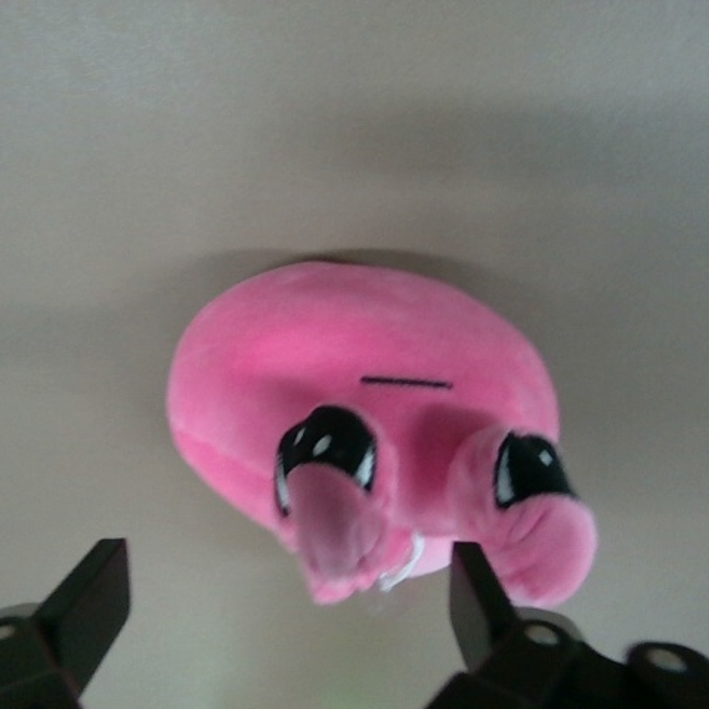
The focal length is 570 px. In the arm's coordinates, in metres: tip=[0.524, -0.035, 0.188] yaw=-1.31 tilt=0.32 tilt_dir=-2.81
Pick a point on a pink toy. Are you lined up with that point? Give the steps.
Pink toy: at (427, 406)
Spot straight below the gripper: (290, 539)
Error right in the picture ≈ 0.052 m
Error up in the picture ≈ 0.019 m
Picture right, in the arm's axes = (cos(yaw), sin(yaw)) = (cos(-1.31), sin(-1.31)) = (0.258, -0.966)
Picture up, in the arm's axes = (-sin(yaw), cos(yaw)) = (0.966, 0.258)
Move = error right × picture right + error up × picture up = 0.052 × (0.258, -0.966) + 0.019 × (0.966, 0.258) = (0.032, -0.045) m
New position = tip + move = (0.524, -0.035) + (0.032, -0.045) = (0.556, -0.080) m
Length of the move = √(0.032² + (-0.045)²) = 0.055 m
Lined up (within 0.02 m)? 0.055 ≥ 0.02, so no
